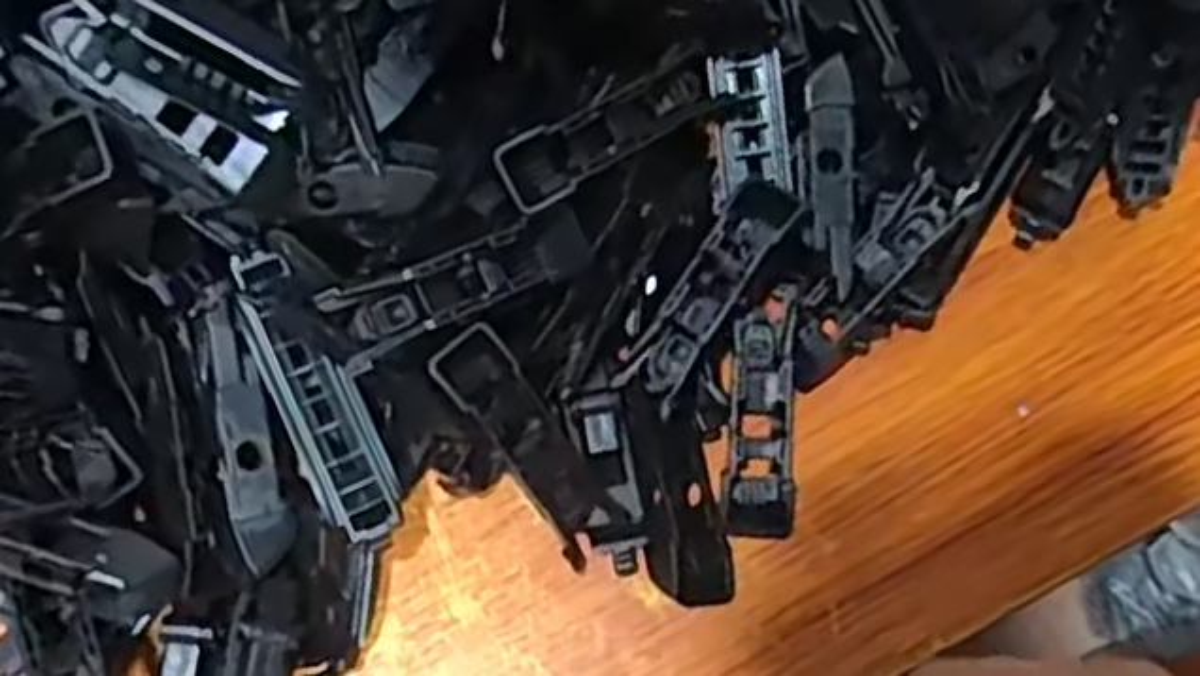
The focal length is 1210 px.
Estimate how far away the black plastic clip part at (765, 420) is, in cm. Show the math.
Edges: (763, 308), (759, 539)
Real span ≈ 6.3 cm
Apparent span = √((763 - 759)² + (539 - 308)²) = 231 px
Depth = focal length · real span / apparent span = 1210 · 6.3 / 231 = 33.0 cm
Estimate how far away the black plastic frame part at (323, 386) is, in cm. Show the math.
Edges: (252, 252), (379, 539)
Real span ≈ 7.8 cm
Apparent span = √((379 - 252)² + (539 - 252)²) = 314 px
Depth = focal length · real span / apparent span = 1210 · 7.8 / 314 = 30.1 cm
